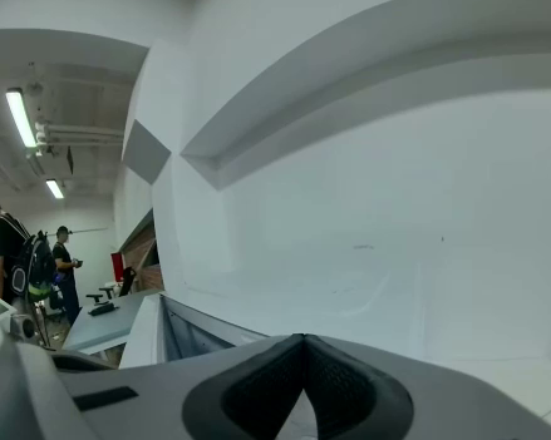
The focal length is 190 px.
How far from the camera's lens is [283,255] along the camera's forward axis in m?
0.571

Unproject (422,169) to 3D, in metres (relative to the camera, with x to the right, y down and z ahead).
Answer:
(0.292, -0.111, 0.312)

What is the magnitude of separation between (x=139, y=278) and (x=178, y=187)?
9.600 feet

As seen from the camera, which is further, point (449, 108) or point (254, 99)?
point (254, 99)

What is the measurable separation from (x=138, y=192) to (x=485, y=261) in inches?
82.36

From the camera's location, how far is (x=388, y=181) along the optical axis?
14.23 inches

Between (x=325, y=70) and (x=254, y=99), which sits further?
(x=254, y=99)

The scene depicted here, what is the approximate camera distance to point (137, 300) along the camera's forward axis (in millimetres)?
1430

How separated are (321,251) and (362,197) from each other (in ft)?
0.567

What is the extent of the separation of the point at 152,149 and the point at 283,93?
1.934 ft

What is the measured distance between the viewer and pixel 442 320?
0.877ft

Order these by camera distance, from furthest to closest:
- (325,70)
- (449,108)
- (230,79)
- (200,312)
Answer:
1. (230,79)
2. (325,70)
3. (449,108)
4. (200,312)

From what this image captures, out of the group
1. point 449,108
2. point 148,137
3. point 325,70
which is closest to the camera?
point 449,108

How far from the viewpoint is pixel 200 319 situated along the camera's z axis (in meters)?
0.233

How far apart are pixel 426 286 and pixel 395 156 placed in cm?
28.9

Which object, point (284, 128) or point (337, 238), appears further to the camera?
point (284, 128)

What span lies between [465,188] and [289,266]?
1.589 feet

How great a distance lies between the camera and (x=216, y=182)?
0.820 metres

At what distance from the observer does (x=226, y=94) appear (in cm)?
49.4

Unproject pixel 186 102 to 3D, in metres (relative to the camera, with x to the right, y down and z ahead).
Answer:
(-0.368, -0.475, 0.699)

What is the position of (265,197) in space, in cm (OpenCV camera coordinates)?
(-3.3, -7.3, 61.9)

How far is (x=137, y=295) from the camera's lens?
5.420ft

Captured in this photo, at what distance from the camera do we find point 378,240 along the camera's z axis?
0.377m
